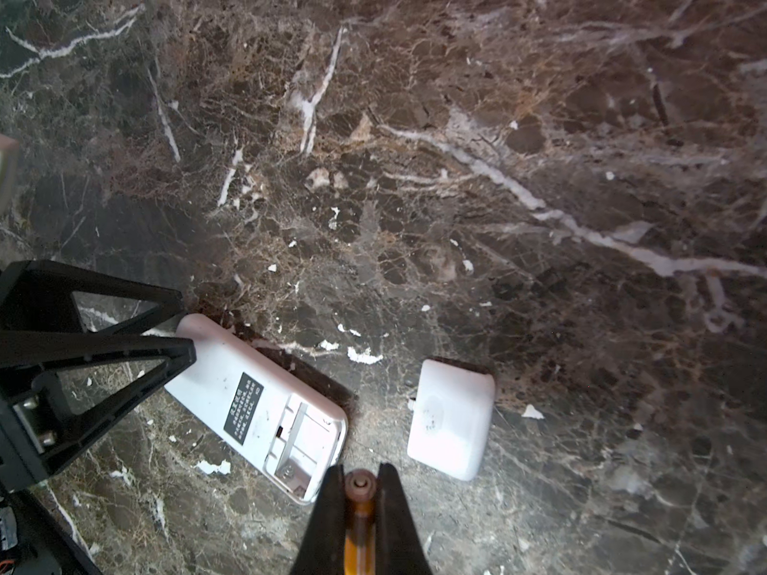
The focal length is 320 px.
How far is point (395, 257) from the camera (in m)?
0.175
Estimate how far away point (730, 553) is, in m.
0.121
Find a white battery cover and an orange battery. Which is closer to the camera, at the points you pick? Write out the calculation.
White battery cover: at (450, 418), depth ≈ 15.6 cm
Orange battery: at (359, 490), depth ≈ 8.2 cm
Comparison: 8.2 < 15.6
Closer: orange battery
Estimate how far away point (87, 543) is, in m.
0.278
